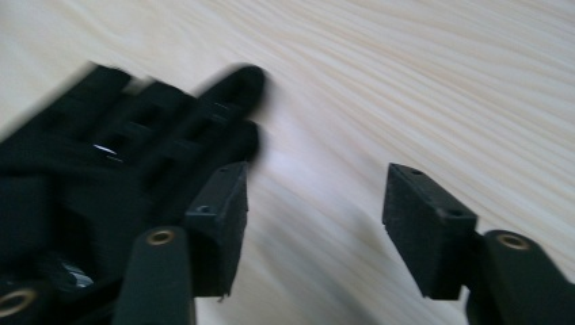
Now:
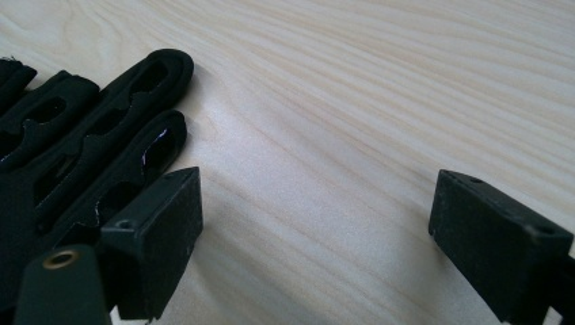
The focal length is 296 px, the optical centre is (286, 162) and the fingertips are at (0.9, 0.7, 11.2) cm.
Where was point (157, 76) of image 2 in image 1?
[236, 89]
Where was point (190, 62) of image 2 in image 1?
[267, 78]
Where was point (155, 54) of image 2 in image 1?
[237, 69]
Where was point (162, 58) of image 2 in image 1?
[243, 74]
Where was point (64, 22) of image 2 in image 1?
[147, 29]
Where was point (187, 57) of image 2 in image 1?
[265, 73]
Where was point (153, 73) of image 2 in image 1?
[234, 87]
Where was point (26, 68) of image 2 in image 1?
[124, 74]
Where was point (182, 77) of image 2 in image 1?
[260, 92]
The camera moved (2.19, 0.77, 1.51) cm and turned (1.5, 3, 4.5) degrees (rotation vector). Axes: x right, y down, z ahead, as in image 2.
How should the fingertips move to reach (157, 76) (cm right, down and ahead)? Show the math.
Same point in image 1: (236, 89)
Lens distortion: small
With the camera's turn undone = (236, 89) rotated by (-1.5, -3, -4.5) degrees = (215, 101)
Parallax in x = 215 - 157 = 58 px
Pixels from centre = 215 - 286 = -71 px
Depth = (focal length · move right - pixels from centre · move ahead) / parallax = (296 · 2.19 - (-71) · 1.51) / 58 = (648.24 - (-107.21)) / 58 = 755.45 / 58 = 13.0 cm
Right of the camera = (x - centre x) · depth / focal length = (157 - 286) · 13.0 / 296 = -5.7 cm
Down from the camera = (y - centre y) · depth / focal length = (76 - 162) · 13.0 / 296 = -3.8 cm
From the fingertips = (right, down, depth) - fingertips = (-5.7, -3.8, 13.0) - (0.9, 0.7, 11.2) = (-6.6, -4.5, 1.8) cm
Would closing now pinch that exact spot? no
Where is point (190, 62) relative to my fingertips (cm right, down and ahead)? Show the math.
Same point in image 1: (267, 78)
Lens distortion: small
With the camera's turn undone = (267, 78) rotated by (-1.5, -3, -4.5) degrees = (245, 88)
Parallax in x = 245 - 190 = 55 px
Pixels from centre = 245 - 286 = -41 px
Depth = (focal length · move right - pixels from centre · move ahead) / parallax = (296 · 2.19 - (-41) · 1.51) / 55 = (648.24 - (-61.91)) / 55 = 710.15 / 55 = 12.9 cm
Right of the camera = (x - centre x) · depth / focal length = (190 - 286) · 12.9 / 296 = -4.2 cm
Down from the camera = (y - centre y) · depth / focal length = (62 - 162) · 12.9 / 296 = -4.4 cm
From the fingertips = (right, down, depth) - fingertips = (-4.2, -4.4, 12.9) - (0.9, 0.7, 11.2) = (-5.1, -5.1, 1.7) cm
Would closing now pinch that exact spot? no
